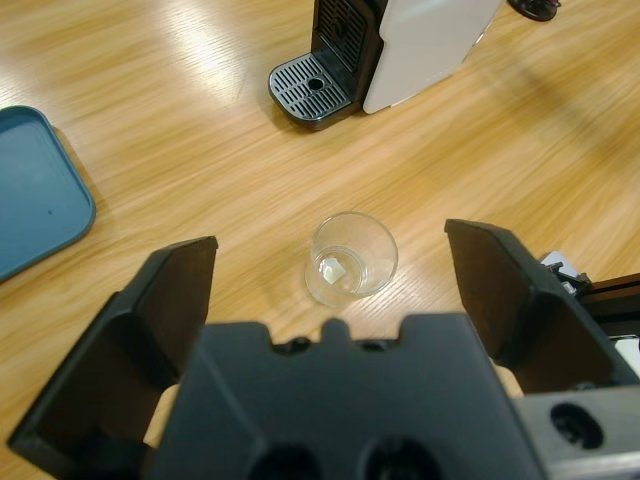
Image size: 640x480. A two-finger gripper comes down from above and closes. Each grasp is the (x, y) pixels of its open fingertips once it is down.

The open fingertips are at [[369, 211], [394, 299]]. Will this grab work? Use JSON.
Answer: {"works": true}

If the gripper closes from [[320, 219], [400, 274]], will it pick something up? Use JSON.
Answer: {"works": true}

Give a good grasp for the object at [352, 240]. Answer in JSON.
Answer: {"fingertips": [[315, 225], [388, 291]]}

